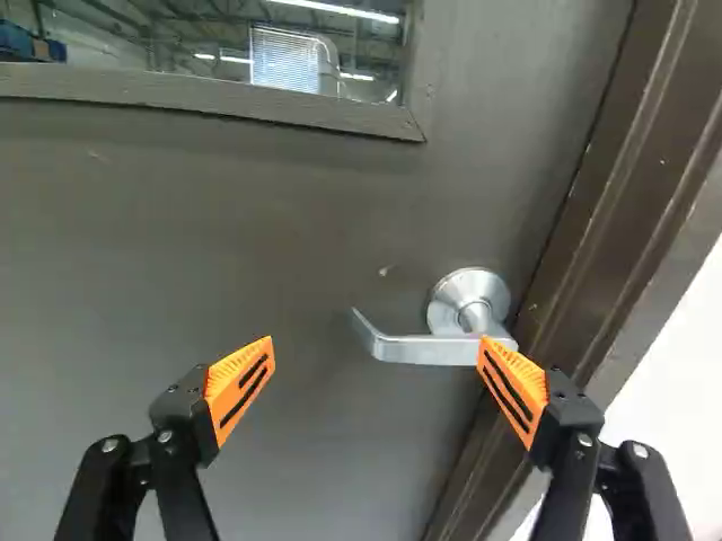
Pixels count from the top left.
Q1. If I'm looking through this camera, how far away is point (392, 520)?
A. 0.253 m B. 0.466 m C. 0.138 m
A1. B. 0.466 m

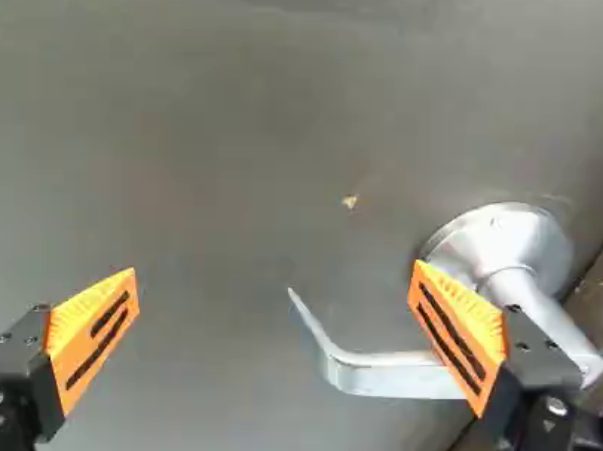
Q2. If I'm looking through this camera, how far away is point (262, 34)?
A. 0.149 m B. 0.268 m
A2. A. 0.149 m

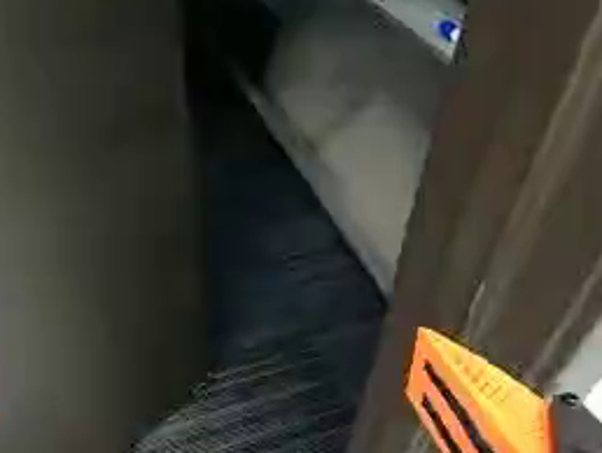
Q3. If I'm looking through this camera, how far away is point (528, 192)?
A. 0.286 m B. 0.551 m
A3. A. 0.286 m

